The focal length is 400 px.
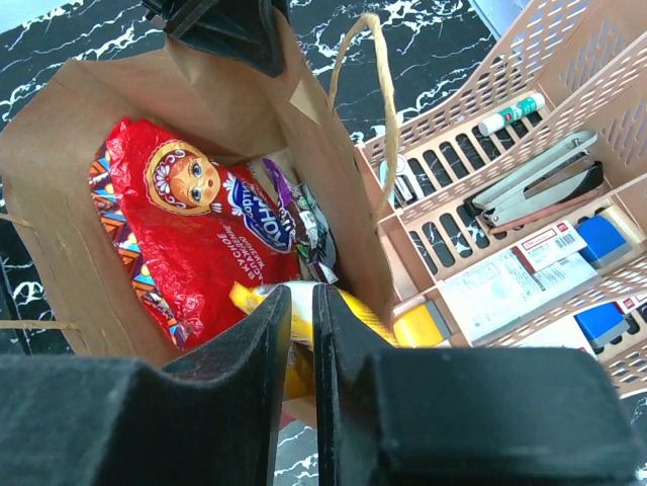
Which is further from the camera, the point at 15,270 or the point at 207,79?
the point at 15,270

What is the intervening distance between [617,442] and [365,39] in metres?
0.585

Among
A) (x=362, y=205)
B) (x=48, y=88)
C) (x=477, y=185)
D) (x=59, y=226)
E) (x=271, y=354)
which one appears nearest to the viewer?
(x=271, y=354)

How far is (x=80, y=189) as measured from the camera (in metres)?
0.309

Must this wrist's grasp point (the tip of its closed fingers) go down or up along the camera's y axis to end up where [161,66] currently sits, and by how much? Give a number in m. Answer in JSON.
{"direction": "up", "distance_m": 0.140}

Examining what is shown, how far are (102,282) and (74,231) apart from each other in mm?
44

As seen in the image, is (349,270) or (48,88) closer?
(48,88)

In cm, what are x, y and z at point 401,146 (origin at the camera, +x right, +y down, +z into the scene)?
(9.2, -11.9, 47.3)

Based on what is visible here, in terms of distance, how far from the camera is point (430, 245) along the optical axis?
468mm

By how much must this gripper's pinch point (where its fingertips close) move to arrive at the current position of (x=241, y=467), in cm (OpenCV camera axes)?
(-0.6, 2.0, -8.4)

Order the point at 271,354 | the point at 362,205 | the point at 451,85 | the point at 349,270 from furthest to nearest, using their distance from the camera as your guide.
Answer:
the point at 451,85 > the point at 349,270 > the point at 362,205 > the point at 271,354

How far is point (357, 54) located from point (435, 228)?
258 mm

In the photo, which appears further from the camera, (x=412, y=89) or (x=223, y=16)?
(x=412, y=89)

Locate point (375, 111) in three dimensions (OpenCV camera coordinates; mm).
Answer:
(66, -174, 512)

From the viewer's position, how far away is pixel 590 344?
0.415 meters

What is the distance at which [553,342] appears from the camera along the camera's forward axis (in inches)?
15.94

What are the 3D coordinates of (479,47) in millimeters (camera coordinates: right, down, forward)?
(207, -265, 524)

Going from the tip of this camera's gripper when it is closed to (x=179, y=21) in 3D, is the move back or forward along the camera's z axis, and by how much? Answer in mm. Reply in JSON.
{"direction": "forward", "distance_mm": 81}

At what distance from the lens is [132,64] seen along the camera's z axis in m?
0.263

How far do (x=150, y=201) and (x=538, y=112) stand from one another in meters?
0.461

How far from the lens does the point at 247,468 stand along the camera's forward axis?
0.069m

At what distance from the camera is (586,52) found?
1.303 ft

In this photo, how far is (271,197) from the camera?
1.452 feet

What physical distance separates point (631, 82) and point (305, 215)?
1.066 feet

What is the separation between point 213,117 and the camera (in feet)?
1.154

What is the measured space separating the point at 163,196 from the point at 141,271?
0.244 ft

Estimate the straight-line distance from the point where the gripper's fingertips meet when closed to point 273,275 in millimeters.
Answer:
219
